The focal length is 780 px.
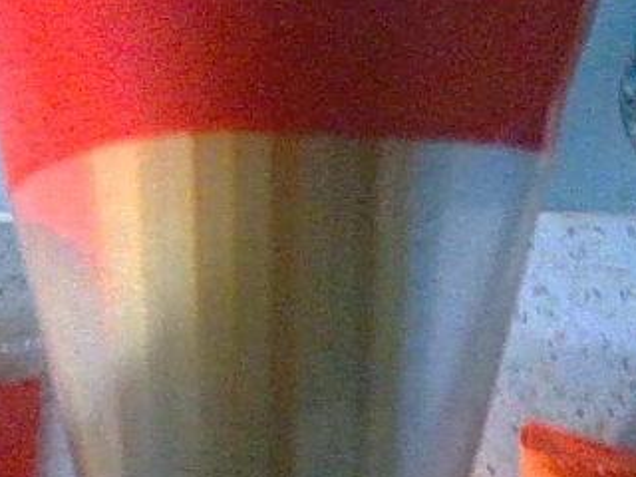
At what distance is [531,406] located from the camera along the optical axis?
0.209 m

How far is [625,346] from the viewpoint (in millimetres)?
215

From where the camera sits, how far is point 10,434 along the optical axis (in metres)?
0.170

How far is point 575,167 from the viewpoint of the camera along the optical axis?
14.1cm

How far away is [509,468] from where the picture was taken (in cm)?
20.8

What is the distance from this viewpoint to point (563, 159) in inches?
5.53

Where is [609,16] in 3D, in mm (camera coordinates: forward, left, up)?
(143, -51, 39)

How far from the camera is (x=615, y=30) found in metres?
0.143

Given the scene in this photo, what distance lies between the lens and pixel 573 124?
141 mm

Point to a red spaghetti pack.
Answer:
(289, 10)

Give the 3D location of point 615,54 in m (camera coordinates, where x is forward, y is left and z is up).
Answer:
(0.143, -0.052, 0.032)
